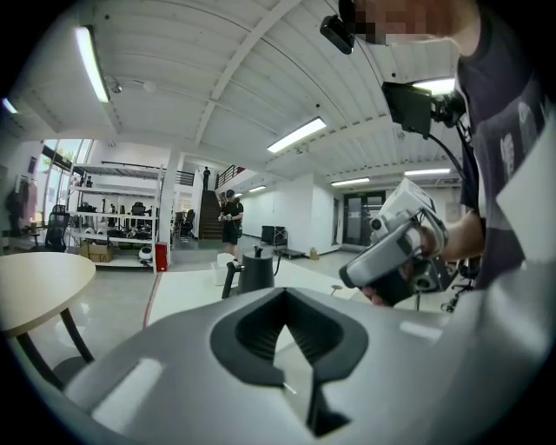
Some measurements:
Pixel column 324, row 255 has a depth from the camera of 4413 mm.
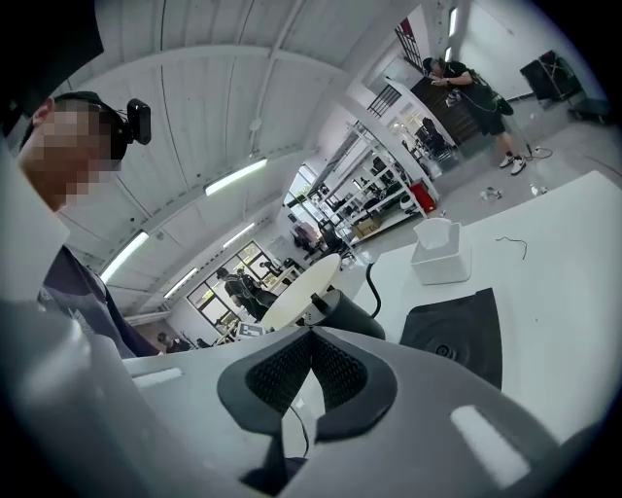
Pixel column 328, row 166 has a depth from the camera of 2746 mm.
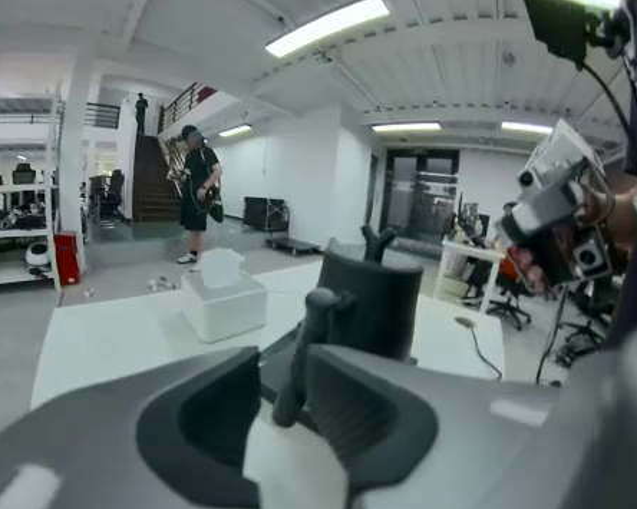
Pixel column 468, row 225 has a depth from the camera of 1998 mm.
